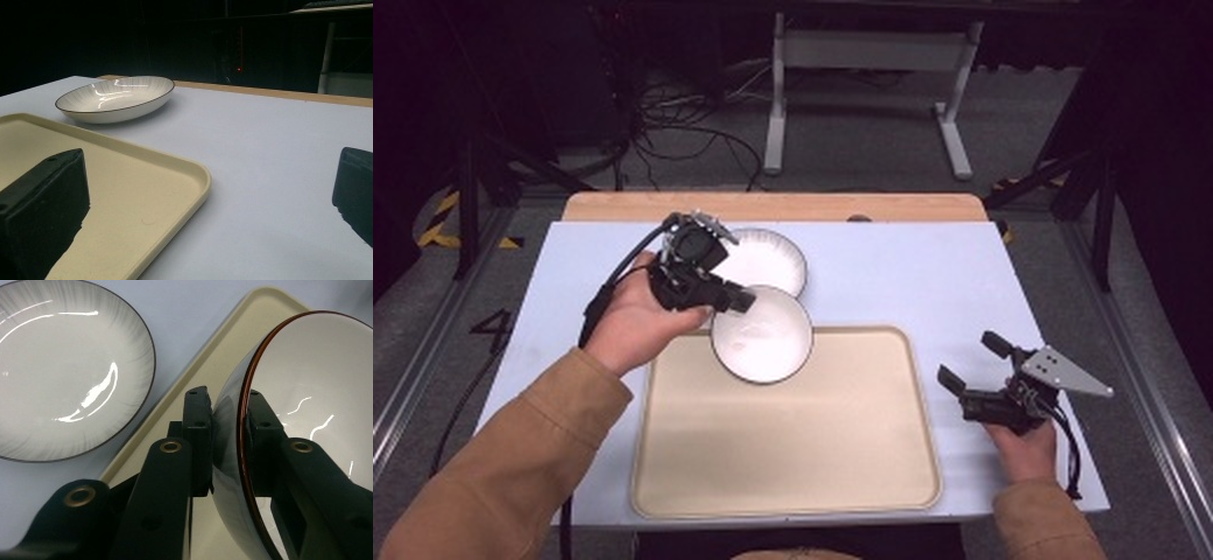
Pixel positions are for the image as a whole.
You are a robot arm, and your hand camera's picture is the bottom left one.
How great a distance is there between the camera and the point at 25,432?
234mm

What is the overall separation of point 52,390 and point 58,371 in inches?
0.79

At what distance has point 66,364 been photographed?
0.855 feet

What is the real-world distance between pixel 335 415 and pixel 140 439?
169 millimetres

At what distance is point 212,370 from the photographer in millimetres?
275

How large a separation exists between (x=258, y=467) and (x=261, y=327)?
0.867ft

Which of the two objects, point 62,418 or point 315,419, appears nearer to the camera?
point 315,419

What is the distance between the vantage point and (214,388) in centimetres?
27.0

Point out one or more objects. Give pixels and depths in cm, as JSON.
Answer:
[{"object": "bowl", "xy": [353, 420], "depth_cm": 12.3}, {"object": "plate", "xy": [50, 367], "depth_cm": 25.9}]

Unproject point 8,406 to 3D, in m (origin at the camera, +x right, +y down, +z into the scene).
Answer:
(-0.162, -0.012, 0.242)

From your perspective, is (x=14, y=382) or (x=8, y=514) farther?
(x=14, y=382)

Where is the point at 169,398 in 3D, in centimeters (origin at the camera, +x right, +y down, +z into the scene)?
(-1.6, -2.1, 25.2)

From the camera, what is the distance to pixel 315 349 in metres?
0.105

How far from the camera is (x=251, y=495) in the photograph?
0.233ft

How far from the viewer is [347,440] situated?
0.127 m

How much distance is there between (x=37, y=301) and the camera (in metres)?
0.258

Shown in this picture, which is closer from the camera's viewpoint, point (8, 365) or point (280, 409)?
point (280, 409)

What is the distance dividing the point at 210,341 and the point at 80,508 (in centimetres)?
24.3
